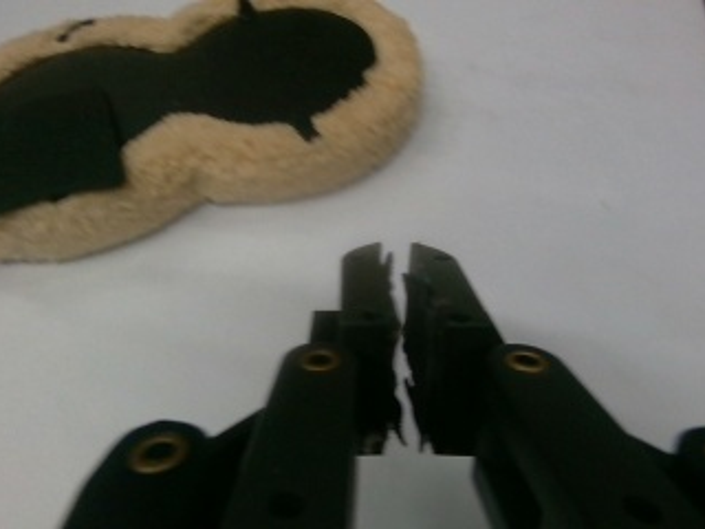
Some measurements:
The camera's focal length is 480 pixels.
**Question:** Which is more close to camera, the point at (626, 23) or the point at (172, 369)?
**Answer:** The point at (172, 369) is closer.

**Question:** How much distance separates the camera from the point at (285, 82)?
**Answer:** The depth is 19.5 centimetres.

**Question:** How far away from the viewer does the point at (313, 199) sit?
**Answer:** I'd estimate 19.7 centimetres.

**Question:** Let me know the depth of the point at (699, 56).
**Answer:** About 24.6 centimetres.

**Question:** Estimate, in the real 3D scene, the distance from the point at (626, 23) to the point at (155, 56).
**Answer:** Roughly 24.9 centimetres.

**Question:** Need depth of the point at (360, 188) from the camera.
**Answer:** Its depth is about 19.9 centimetres.

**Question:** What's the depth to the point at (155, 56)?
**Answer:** 21.1 centimetres from the camera.

